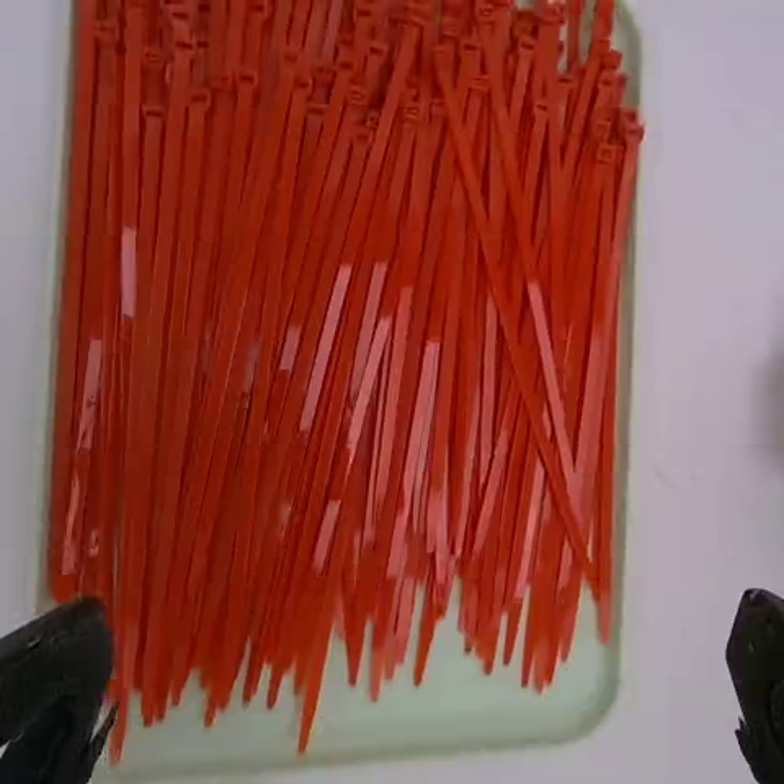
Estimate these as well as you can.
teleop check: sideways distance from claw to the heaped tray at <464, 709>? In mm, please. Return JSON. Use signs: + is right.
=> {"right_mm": 21}
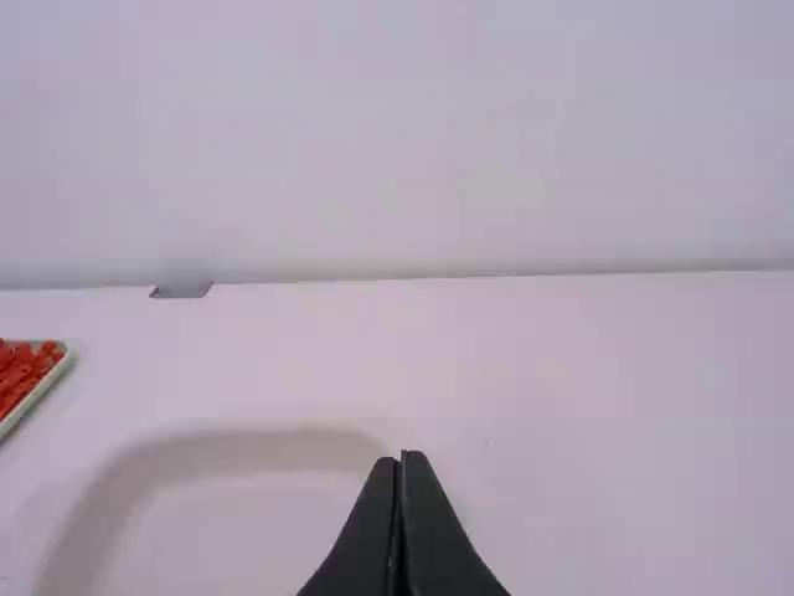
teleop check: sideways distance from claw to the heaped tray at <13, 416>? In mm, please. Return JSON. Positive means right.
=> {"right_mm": -300}
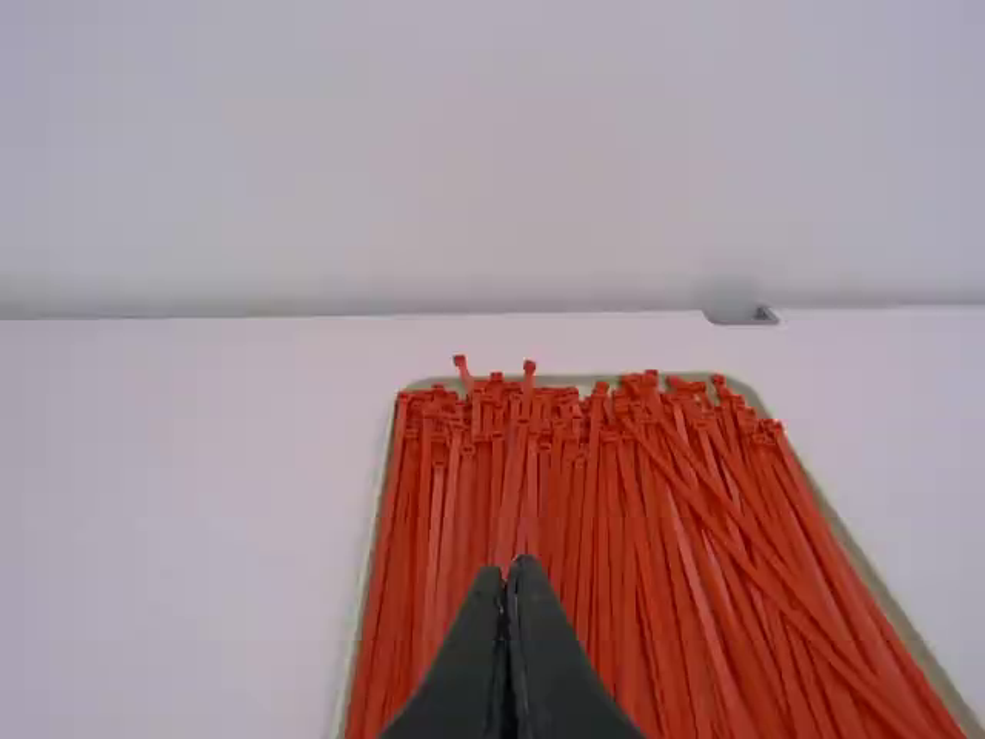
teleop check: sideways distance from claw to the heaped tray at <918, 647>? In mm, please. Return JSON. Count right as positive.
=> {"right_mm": 195}
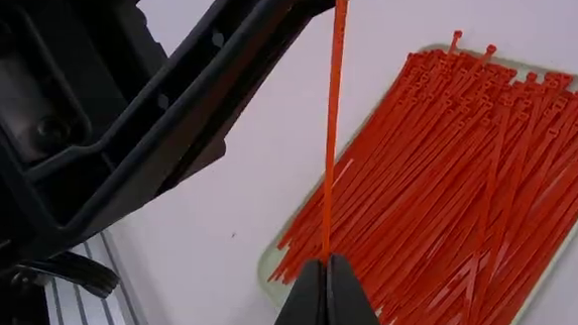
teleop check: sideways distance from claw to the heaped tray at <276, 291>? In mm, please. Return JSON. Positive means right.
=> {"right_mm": -56}
